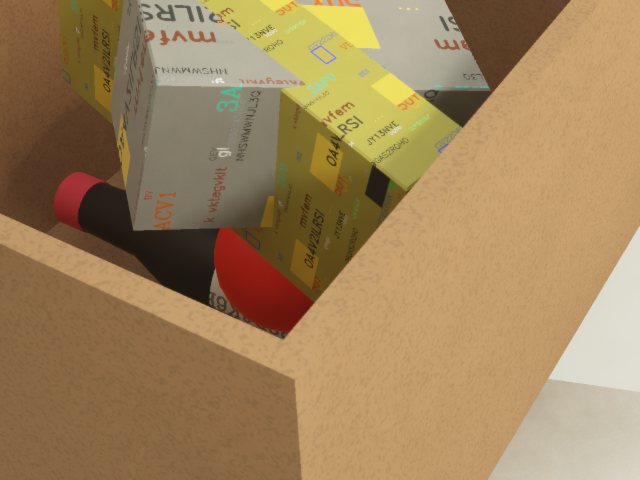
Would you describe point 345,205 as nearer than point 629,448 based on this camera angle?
Yes

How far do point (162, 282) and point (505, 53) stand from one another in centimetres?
25.4

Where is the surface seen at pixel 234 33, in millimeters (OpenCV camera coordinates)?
(-30, -72, 385)

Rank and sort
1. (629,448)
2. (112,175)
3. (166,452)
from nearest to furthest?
(166,452) → (629,448) → (112,175)

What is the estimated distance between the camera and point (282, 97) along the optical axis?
0.375 meters

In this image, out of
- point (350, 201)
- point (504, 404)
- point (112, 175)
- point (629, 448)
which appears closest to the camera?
point (350, 201)

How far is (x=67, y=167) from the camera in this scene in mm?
636

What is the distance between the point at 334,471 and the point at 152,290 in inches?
3.01

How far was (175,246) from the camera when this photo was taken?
1.814 feet

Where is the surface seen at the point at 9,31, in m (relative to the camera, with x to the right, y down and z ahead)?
(-0.156, -0.105, 0.558)

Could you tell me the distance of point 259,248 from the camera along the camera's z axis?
0.441 metres

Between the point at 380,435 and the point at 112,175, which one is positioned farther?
the point at 112,175

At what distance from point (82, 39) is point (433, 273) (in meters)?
0.198

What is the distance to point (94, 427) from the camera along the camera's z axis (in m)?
0.352

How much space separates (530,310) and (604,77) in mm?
101

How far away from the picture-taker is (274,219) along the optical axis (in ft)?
1.381

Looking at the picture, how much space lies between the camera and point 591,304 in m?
0.586

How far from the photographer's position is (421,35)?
411 mm

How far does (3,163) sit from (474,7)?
0.286m

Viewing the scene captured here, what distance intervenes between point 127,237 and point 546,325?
8.72 inches

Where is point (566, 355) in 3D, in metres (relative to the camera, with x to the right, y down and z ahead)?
(0.125, 0.059, 0.564)

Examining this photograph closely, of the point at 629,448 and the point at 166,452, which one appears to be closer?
the point at 166,452

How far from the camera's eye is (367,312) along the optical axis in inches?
11.78
